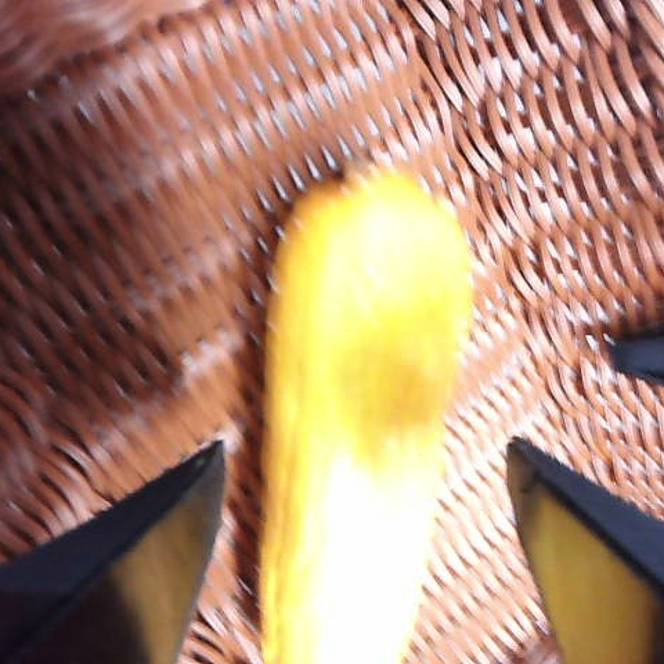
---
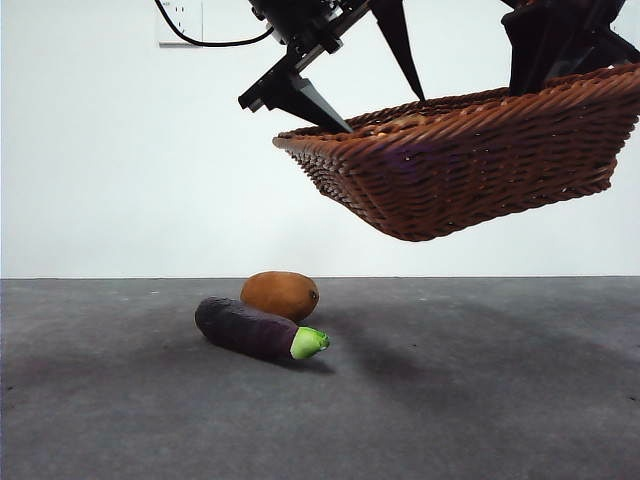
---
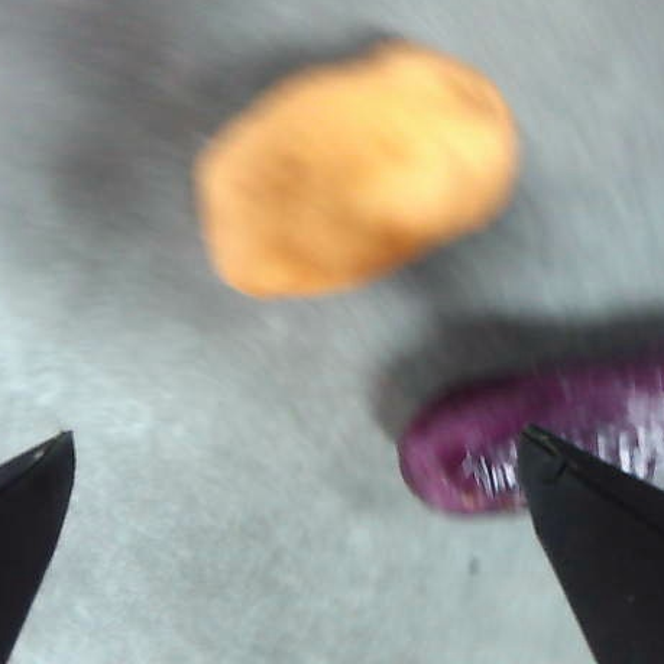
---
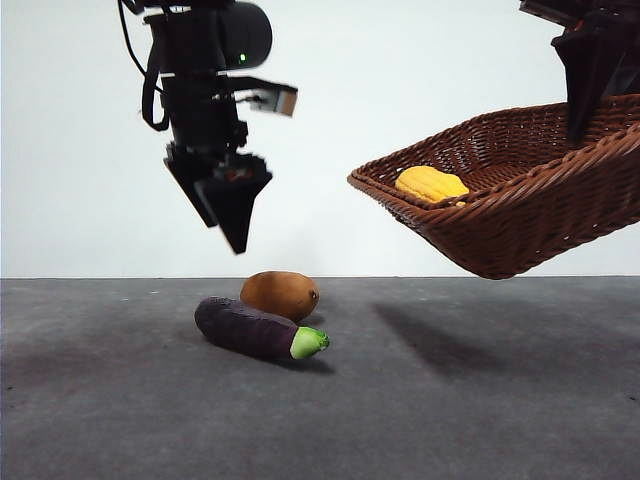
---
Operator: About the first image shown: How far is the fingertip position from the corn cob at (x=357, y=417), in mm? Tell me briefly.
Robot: From the end effector fingertips to the corn cob at (x=357, y=417) it is 39 millimetres.
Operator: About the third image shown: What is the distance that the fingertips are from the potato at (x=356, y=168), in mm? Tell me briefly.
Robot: From the end effector fingertips to the potato at (x=356, y=168) it is 79 millimetres.
